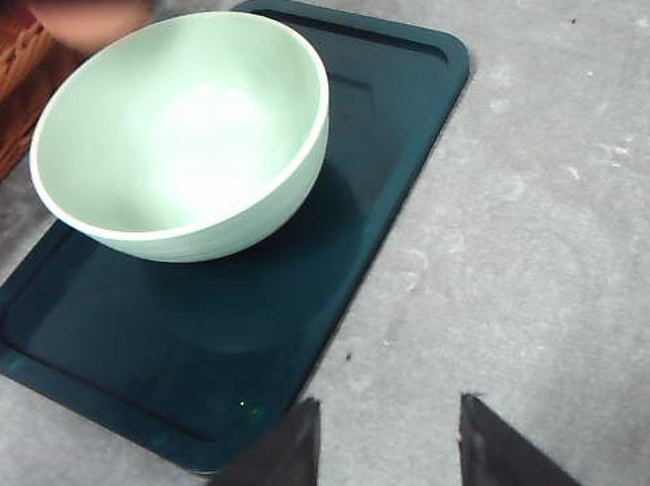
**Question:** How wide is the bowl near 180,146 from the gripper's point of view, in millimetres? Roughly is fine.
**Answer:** 129 millimeters

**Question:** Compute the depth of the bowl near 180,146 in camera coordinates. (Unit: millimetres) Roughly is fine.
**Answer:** 314 millimeters

